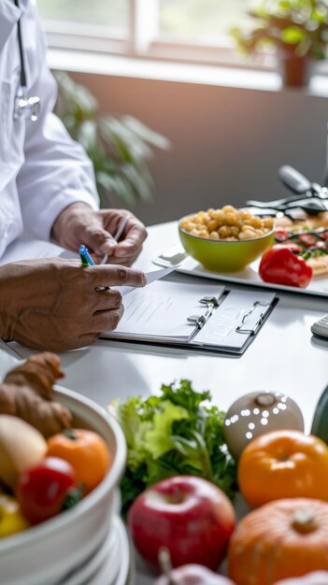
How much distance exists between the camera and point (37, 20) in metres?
1.77

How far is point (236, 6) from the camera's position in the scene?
133 inches

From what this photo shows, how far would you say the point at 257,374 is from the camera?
1.14 meters

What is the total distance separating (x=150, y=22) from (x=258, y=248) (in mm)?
2305

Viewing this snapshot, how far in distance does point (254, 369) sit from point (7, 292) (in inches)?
14.6

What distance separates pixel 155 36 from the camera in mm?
3537

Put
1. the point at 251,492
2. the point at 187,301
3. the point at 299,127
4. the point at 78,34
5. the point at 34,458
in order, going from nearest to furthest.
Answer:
the point at 34,458, the point at 251,492, the point at 187,301, the point at 299,127, the point at 78,34

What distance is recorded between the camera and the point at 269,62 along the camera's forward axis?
133 inches

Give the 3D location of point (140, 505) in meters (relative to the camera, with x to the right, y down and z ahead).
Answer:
(-0.02, 0.18, 0.69)

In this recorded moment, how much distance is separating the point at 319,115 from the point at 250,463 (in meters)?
2.40

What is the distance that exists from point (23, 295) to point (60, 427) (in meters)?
0.53

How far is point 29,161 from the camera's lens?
6.03 ft

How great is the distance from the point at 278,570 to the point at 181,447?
197mm

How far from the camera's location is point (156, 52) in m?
3.51

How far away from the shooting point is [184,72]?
3.31m

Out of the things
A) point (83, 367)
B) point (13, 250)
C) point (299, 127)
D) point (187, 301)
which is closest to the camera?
point (83, 367)

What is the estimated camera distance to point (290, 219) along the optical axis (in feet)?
5.51

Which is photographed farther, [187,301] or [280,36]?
[280,36]

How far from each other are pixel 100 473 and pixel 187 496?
98mm

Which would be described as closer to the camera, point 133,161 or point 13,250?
point 13,250

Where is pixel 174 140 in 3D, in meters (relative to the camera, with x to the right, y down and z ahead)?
(0.04, -0.61, 3.26)

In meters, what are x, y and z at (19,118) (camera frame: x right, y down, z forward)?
(-0.29, -0.35, 1.62)

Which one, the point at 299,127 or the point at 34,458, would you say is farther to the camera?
the point at 299,127
